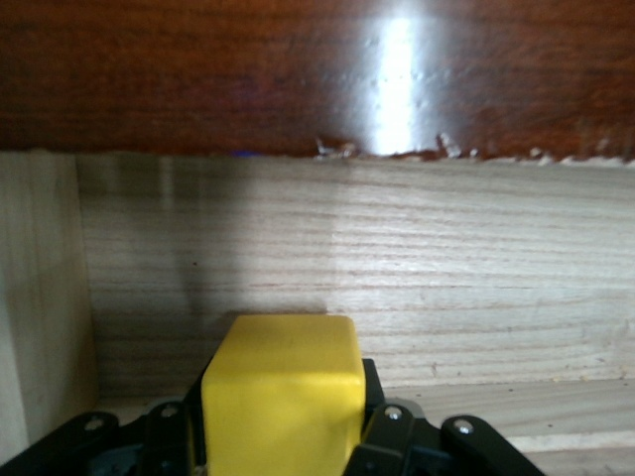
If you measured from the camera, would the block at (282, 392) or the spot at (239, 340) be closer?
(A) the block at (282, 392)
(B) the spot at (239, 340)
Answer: A
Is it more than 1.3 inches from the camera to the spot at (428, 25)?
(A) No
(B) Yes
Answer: B
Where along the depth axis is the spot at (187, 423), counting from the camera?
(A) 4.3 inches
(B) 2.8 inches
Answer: A
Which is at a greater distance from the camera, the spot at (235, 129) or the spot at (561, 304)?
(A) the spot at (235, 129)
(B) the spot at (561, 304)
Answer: B
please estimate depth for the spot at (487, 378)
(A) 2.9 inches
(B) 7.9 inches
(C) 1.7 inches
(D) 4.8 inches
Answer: B
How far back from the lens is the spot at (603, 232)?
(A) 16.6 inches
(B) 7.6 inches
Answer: B
